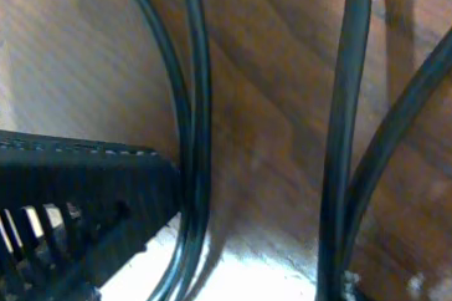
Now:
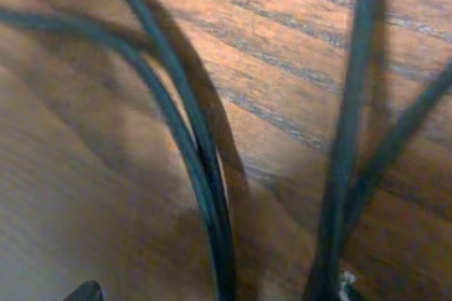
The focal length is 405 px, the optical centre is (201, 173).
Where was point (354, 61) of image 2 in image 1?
out of view
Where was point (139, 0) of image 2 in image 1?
out of view
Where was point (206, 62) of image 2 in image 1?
out of view
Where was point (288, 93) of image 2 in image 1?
out of view
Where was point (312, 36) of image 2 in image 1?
out of view
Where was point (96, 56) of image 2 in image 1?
out of view
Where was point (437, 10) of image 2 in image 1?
out of view
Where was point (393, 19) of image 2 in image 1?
out of view
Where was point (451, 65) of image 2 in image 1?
out of view
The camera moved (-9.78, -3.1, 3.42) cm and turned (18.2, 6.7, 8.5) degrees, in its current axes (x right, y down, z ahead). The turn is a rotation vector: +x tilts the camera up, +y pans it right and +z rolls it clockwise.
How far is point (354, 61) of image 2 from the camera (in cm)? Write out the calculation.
In image 1: out of view, so can't triangulate
Estimated depth ~ 9.6 cm
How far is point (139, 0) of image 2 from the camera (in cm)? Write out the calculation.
In image 1: out of view, so can't triangulate
Estimated depth ~ 12.2 cm
